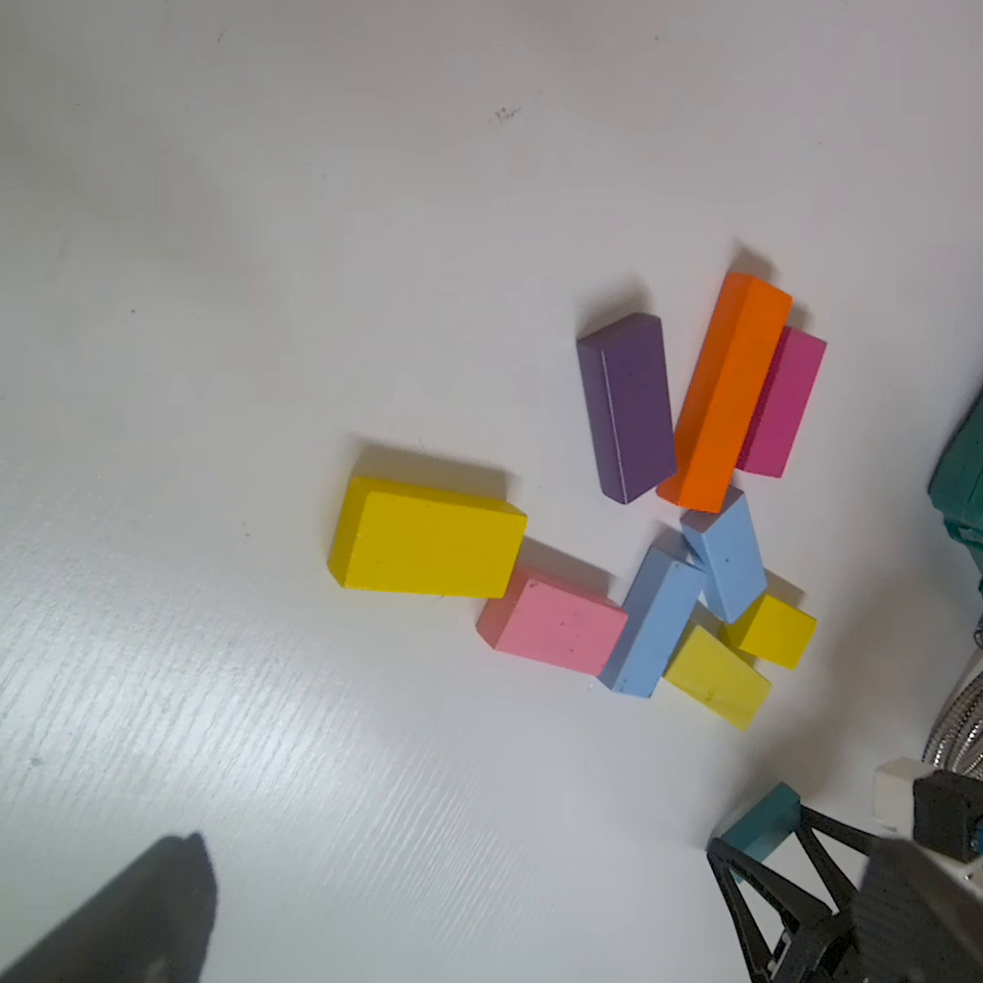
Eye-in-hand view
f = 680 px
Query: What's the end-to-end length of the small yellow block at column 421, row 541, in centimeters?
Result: approx. 6.0 centimeters
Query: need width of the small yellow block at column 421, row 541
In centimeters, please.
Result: approx. 3.1 centimeters
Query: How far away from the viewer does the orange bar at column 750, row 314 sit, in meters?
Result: approx. 0.263 meters
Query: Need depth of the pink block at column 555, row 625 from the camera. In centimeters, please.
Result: approx. 25.6 centimeters
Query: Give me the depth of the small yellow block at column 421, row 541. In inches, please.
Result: approx. 8.2 inches
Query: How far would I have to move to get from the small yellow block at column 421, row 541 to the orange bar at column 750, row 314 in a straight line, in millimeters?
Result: approx. 153 millimeters
